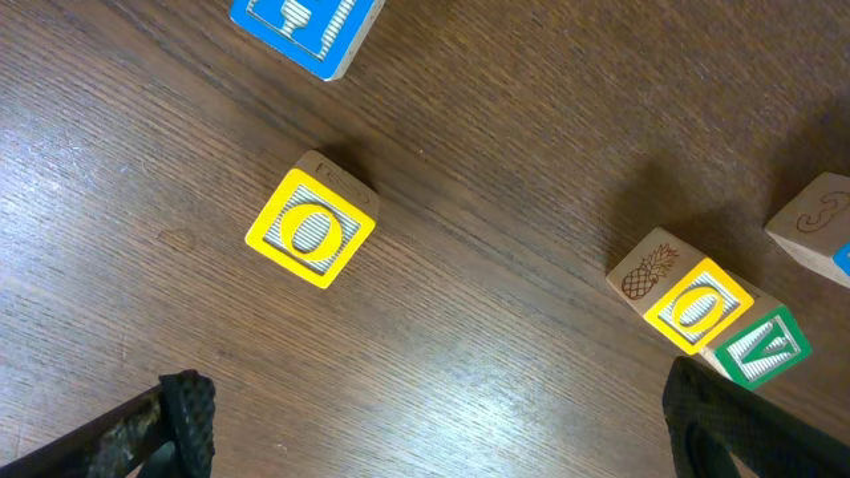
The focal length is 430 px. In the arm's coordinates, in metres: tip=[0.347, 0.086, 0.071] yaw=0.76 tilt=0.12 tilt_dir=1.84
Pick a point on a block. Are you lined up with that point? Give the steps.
Block: pixel (314, 225)
Spot straight below the gripper: (411, 254)
Offset right in the picture ~ -0.031 m
Offset up in the picture ~ 0.023 m
Picture right, in the arm's axes = (cos(yaw), sin(yaw)) = (cos(0.76), sin(0.76)) = (0.725, 0.689)
Picture up, in the arm's axes = (-sin(yaw), cos(yaw)) = (-0.689, 0.725)
Move = offset right * picture right + offset up * picture up = -0.031 * (0.725, 0.689) + 0.023 * (-0.689, 0.725) = (-0.038, -0.005) m
Goal = tip + move = (0.347, 0.086) + (-0.038, -0.005) = (0.309, 0.081) m
Distance to move = sqrt((-0.038)**2 + (-0.005)**2) = 0.038 m
Lined up (within 0.02 m)? 0.038 >= 0.02, so no
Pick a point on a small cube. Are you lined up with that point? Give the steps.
Small cube: pixel (763, 345)
Spot straight below the gripper: (411, 254)
Offset right in the picture ~ 0.132 m
Offset up in the picture ~ -0.027 m
Picture right, in the arm's axes = (cos(yaw), sin(yaw)) = (cos(0.76), sin(0.76)) = (0.725, 0.689)
Picture up, in the arm's axes = (-sin(yaw), cos(yaw)) = (-0.689, 0.725)
Move = offset right * picture right + offset up * picture up = 0.132 * (0.725, 0.689) + (-0.027) * (-0.689, 0.725) = (0.114, 0.071) m
Goal = tip + move = (0.347, 0.086) + (0.114, 0.071) = (0.461, 0.157) m
Distance to move = sqrt(0.114**2 + 0.071**2) = 0.134 m
Lined up (within 0.02 m)? 0.134 >= 0.02, so no
